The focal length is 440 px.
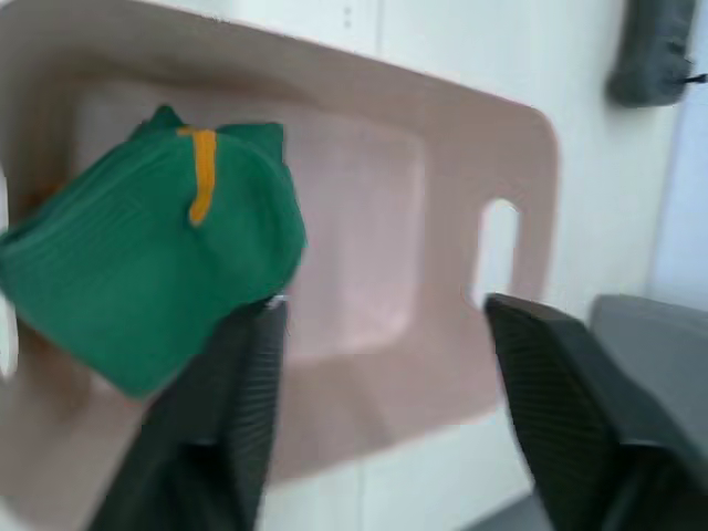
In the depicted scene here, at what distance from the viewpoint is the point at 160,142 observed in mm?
150

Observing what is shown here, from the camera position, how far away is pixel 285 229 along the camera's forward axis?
191 millimetres

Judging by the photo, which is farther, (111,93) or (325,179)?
(325,179)

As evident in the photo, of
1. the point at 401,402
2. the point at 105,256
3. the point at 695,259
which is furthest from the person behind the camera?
the point at 695,259

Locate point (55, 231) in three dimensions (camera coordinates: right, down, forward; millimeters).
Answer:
(-96, -11, 138)

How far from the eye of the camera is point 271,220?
0.18m

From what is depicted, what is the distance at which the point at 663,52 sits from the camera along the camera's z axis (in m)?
0.36

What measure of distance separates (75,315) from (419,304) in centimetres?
20.7

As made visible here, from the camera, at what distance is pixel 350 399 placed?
8.97 inches

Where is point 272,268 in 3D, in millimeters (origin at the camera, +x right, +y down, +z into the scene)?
(-36, 1, 197)

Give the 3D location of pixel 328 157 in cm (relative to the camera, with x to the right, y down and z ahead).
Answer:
(-1.4, -6.3, 25.0)

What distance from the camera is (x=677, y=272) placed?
491 mm

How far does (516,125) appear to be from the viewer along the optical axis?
0.22 metres

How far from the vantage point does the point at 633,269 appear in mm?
493

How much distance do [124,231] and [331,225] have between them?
0.426 feet

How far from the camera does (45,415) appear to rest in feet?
0.53

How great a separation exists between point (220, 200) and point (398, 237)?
0.15 m

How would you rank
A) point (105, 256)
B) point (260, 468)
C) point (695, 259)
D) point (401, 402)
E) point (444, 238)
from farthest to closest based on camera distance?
point (695, 259), point (444, 238), point (401, 402), point (105, 256), point (260, 468)

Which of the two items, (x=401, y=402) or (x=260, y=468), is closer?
(x=260, y=468)

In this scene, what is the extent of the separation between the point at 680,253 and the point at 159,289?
55.1 cm

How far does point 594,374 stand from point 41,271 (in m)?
0.16

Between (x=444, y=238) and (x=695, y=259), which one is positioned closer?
(x=444, y=238)
